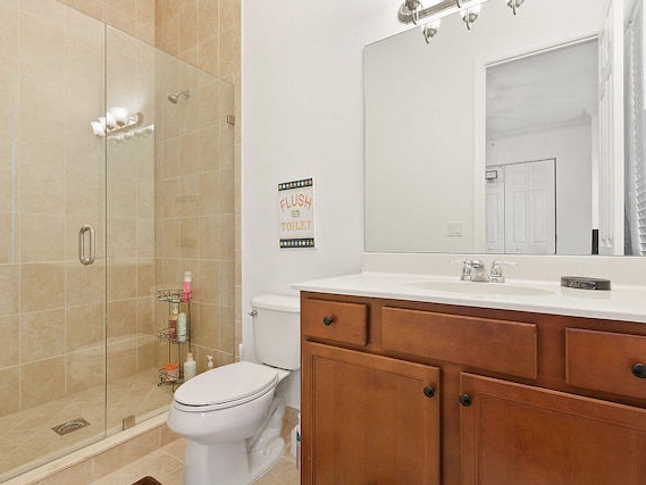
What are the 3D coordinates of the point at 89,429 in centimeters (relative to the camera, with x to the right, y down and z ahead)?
(-109, 88, 163)

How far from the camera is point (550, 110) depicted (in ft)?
3.89

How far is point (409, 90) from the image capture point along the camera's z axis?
148 cm

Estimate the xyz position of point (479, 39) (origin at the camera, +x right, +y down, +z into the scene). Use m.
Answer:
(0.61, -0.79, 1.32)

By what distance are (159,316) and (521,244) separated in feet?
6.49

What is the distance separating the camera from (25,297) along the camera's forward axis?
180cm

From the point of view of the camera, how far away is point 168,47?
2.52 meters

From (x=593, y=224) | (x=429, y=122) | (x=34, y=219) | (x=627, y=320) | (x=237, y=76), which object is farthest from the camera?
(x=237, y=76)

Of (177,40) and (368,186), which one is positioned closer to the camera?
(368,186)

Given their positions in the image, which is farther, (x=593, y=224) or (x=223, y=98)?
(x=223, y=98)

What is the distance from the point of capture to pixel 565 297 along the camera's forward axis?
887mm

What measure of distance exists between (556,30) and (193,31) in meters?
2.16

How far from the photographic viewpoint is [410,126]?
1467 millimetres

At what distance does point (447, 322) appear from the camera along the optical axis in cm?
89

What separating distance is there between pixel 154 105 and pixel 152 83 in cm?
12

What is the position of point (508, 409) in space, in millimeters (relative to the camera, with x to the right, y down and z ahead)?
(441, 397, 801)

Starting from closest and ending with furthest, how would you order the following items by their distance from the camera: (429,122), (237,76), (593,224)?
(593,224)
(429,122)
(237,76)

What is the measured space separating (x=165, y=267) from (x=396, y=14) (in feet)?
6.09

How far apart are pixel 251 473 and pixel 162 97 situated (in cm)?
205

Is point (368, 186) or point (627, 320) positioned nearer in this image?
point (627, 320)

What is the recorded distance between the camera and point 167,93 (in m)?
2.08

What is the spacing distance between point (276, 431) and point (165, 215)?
1400 mm

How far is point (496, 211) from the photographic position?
128 cm
